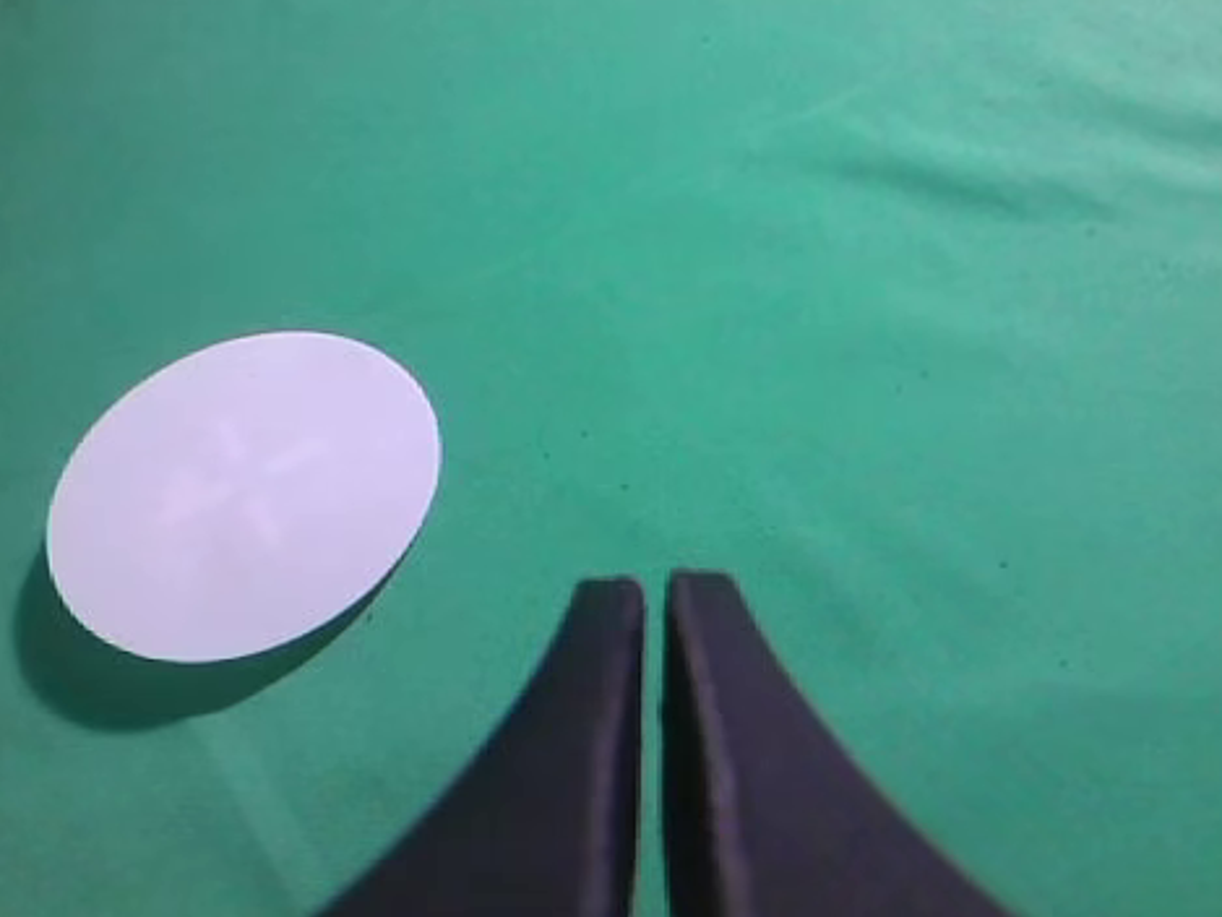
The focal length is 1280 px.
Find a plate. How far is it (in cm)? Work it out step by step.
Position in the image: (241, 498)
Opposite edges: (57, 590), (427, 404)
Size in pixels = sqrt((427 - 57)**2 + (590 - 404)**2) = 414 px
Actual size ~ 11.7 cm
Distance from the camera = focal length * actual size / size in pixels = 1280 * 11.7 / 414 = 36.2 cm
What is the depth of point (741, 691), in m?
0.094
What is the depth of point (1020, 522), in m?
0.327
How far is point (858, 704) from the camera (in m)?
0.307
